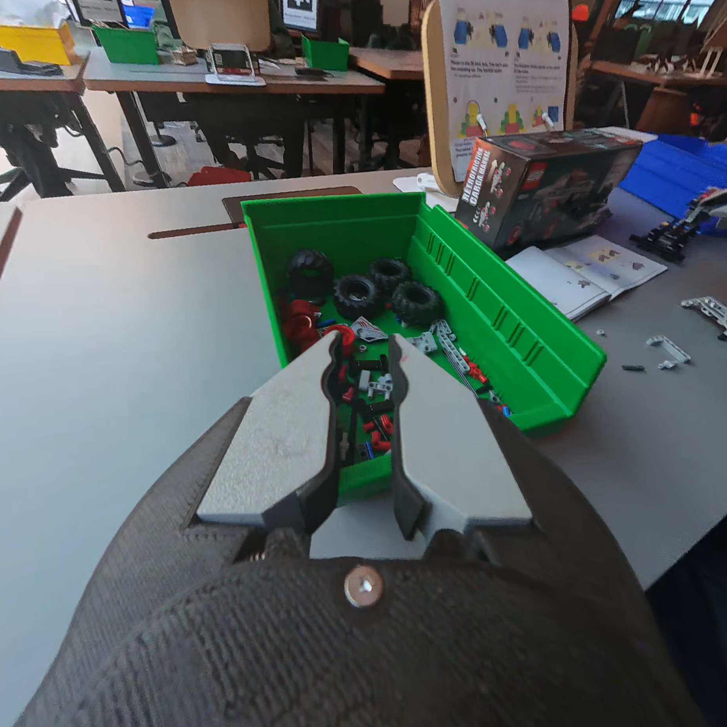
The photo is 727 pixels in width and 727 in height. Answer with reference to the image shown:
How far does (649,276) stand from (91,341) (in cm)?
75.0

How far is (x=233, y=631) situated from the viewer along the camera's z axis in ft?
0.148

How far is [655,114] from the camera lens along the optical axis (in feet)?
9.253

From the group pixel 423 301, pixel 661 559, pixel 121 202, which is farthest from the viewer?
pixel 121 202

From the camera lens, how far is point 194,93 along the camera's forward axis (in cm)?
132.2

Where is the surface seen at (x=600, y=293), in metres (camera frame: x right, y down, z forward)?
(0.312, -0.091, 0.413)

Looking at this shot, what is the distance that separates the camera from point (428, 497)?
6.7cm

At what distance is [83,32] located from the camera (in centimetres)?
158.8

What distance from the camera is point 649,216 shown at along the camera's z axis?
2.170ft

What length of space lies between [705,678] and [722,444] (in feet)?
0.680

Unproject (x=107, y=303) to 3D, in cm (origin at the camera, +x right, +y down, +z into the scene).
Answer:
(-28.6, -6.6, 35.9)

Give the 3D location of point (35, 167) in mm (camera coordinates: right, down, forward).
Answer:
(-1565, -936, 1545)

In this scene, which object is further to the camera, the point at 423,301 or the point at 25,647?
the point at 423,301

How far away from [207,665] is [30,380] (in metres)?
0.368

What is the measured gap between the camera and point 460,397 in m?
0.094

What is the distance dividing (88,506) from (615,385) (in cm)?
48.3

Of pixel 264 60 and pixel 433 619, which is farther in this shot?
pixel 264 60

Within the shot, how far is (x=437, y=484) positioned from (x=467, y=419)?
0.024 m

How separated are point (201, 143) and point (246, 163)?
4.069ft

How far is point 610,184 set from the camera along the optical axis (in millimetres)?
495

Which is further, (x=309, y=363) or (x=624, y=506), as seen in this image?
(x=624, y=506)

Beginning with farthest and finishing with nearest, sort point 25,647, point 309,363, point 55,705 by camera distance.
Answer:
point 25,647, point 309,363, point 55,705

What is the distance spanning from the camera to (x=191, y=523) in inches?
2.46
